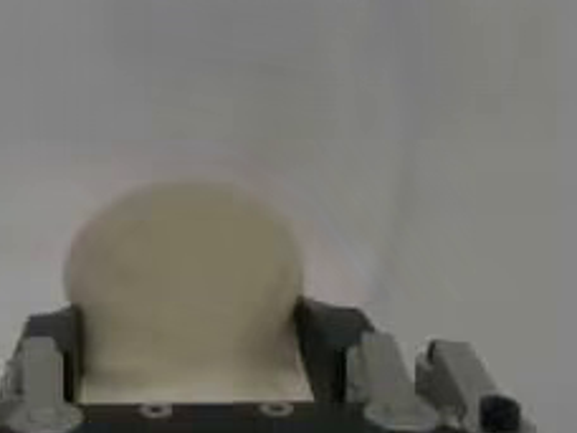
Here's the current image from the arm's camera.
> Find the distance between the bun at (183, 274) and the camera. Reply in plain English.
The depth of the bun at (183, 274) is 0.226 m.
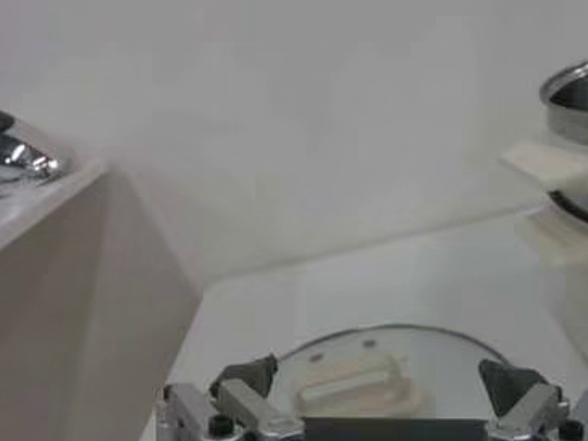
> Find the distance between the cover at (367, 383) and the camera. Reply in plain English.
The depth of the cover at (367, 383) is 0.402 m.
